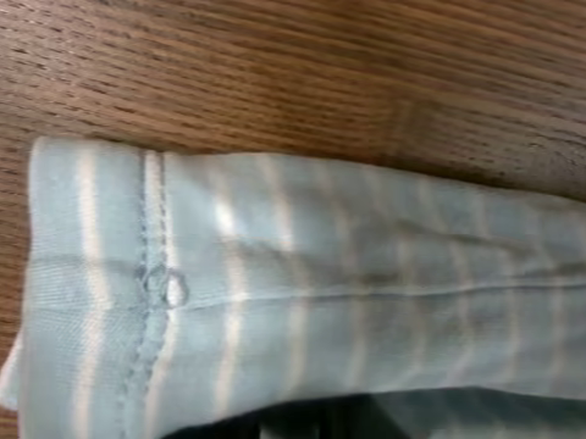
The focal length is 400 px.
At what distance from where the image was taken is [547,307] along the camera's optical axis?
0.303 ft

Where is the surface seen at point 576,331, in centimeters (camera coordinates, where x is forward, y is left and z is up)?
(9.5, -6.9, -2.7)

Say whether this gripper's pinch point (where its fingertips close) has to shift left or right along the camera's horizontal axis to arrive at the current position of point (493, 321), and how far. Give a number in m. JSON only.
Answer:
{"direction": "right", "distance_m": 0.046}

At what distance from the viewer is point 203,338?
74mm

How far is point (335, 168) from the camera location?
0.083 metres

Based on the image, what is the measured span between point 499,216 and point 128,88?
84 millimetres

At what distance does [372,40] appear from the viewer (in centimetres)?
7.9

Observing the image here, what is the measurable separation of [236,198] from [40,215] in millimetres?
37

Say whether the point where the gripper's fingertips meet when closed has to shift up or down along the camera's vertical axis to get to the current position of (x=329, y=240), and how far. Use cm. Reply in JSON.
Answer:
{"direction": "up", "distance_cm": 3.0}

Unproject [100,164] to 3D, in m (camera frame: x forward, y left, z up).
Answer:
(0.075, 0.037, 0.011)

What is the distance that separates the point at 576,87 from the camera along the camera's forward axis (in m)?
0.088

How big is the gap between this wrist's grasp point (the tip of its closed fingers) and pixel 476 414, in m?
0.052

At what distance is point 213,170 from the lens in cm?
7.9

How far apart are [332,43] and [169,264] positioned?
2.10 inches

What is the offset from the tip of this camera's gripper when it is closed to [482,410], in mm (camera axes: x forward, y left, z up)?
(8, -51, -16)

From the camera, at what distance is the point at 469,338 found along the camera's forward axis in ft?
0.284

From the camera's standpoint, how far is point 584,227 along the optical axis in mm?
94

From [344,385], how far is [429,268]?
0.031 metres

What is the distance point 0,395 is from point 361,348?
0.275ft

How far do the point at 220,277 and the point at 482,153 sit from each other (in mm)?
64

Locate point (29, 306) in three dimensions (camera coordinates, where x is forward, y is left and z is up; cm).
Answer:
(7.5, 5.0, -1.7)

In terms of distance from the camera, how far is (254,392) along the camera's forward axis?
2.94 inches
